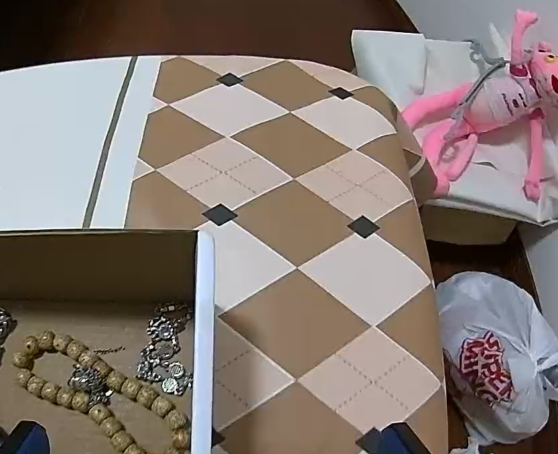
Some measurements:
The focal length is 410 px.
Q1. How far from the camera would you say the counter at x=283, y=230 is? Answer in a sentence.
A1. Looking through the camera, the counter at x=283, y=230 is about 23.4cm away.

Q2. Which one is closer up, pixel x=27, y=118 or pixel x=55, y=23? Answer in a sentence.
A2. Between pixel x=55, y=23 and pixel x=27, y=118, the nearer to the camera turns out to be pixel x=27, y=118.

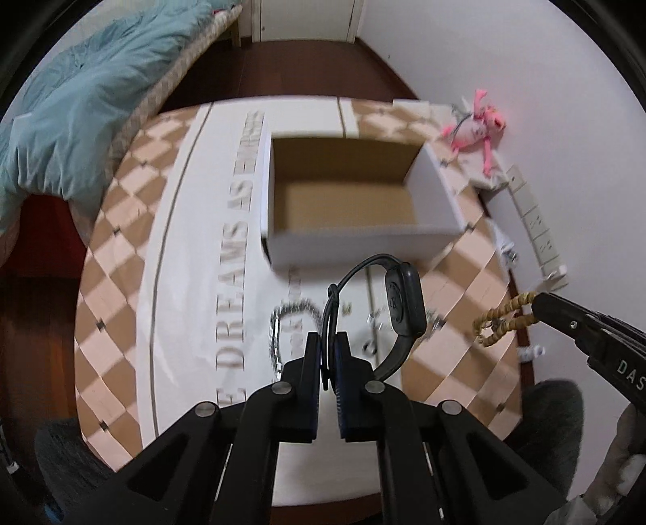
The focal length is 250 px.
Q3. How far from the camera would you say pixel x=426, y=246 is? Answer in a sentence.
A3. Looking through the camera, pixel x=426, y=246 is about 22.8cm away.

Q4. Which one is closer up, pixel x=365, y=399 or the open cardboard box at x=363, y=238? Answer in a sentence.
A4. Between the open cardboard box at x=363, y=238 and pixel x=365, y=399, the nearer to the camera turns out to be pixel x=365, y=399.

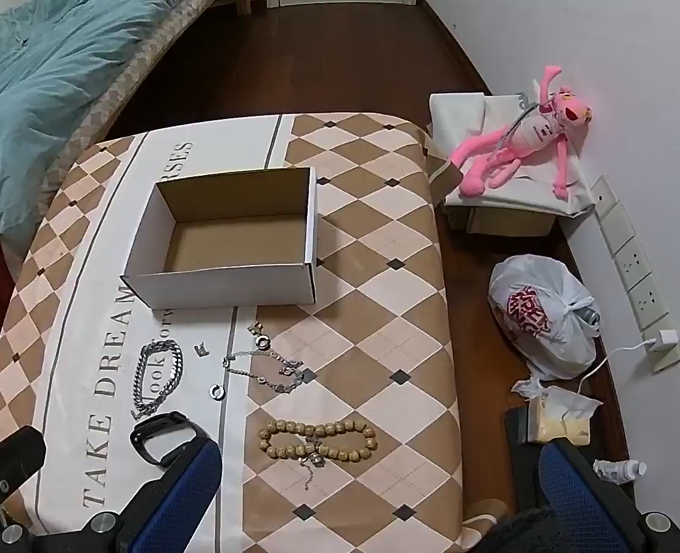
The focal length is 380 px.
Q5. How far from the camera would you say the empty white cardboard box at x=223, y=286 is? Answer in a sentence.
A5. Looking through the camera, the empty white cardboard box at x=223, y=286 is about 33.3cm away.

Q6. Which one is closer up, the pink plush toy at x=525, y=141 or the power strip at x=639, y=277? Answer in a sentence.
A6. Between the power strip at x=639, y=277 and the pink plush toy at x=525, y=141, the nearer to the camera turns out to be the power strip.

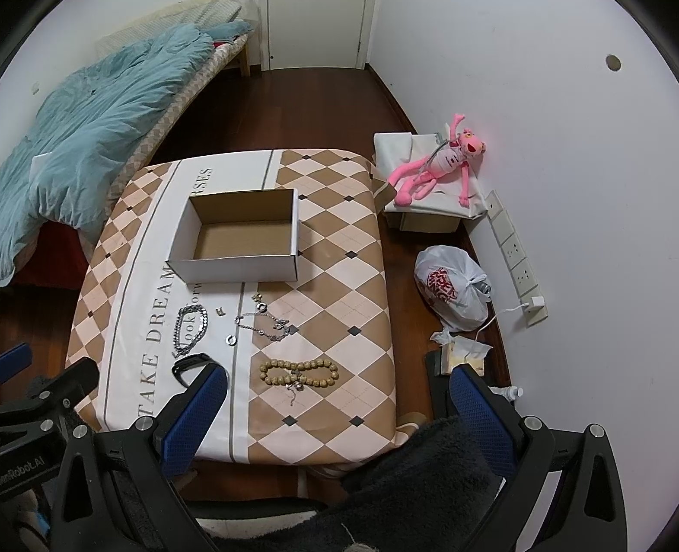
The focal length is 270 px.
Q7. How far from the camera would you say the power strip at x=518, y=259 is? Answer in a sentence.
A7. Looking through the camera, the power strip at x=518, y=259 is about 66.3cm away.

Q8. Which one is closer up, the pink plush toy at x=431, y=172 or pixel x=119, y=224? Answer in a sentence.
A8. Between pixel x=119, y=224 and the pink plush toy at x=431, y=172, the nearer to the camera turns out to be pixel x=119, y=224.

